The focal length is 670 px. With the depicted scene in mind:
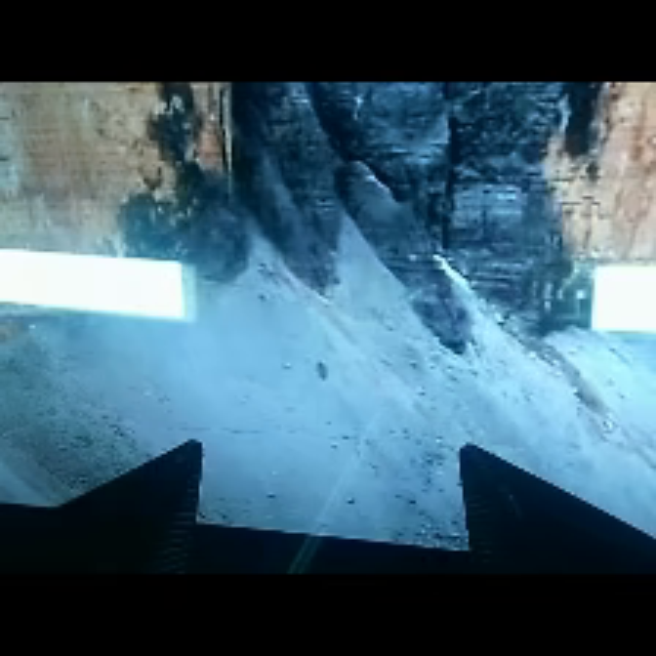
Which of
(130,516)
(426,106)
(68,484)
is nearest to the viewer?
(130,516)

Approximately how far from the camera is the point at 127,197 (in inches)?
14.33

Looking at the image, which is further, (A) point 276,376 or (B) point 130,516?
(A) point 276,376

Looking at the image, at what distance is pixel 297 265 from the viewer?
354 mm

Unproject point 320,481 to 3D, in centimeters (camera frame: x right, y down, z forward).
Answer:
(2.1, 6.9, 39.4)

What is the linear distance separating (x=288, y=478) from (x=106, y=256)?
0.545 feet

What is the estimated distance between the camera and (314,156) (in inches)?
13.11

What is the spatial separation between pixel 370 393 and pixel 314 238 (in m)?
0.09

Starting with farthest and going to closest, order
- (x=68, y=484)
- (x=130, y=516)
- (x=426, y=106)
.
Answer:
(x=68, y=484), (x=426, y=106), (x=130, y=516)

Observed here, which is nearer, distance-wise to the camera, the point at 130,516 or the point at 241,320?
the point at 130,516

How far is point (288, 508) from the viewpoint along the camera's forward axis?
1.329ft

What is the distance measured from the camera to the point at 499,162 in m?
0.31

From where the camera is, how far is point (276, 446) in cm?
39.3

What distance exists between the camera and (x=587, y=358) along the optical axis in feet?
1.09

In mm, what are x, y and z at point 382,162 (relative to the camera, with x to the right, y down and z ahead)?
(47, -98, 327)

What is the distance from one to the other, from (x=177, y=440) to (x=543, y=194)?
0.802ft

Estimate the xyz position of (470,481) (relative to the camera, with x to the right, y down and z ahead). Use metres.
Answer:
(0.043, 0.028, 0.158)

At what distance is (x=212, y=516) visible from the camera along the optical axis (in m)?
0.42

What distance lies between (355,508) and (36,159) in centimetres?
26.7

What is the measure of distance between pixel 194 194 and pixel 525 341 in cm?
18.7

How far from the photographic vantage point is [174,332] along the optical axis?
0.39 meters

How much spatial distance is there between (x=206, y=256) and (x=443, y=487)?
184 mm
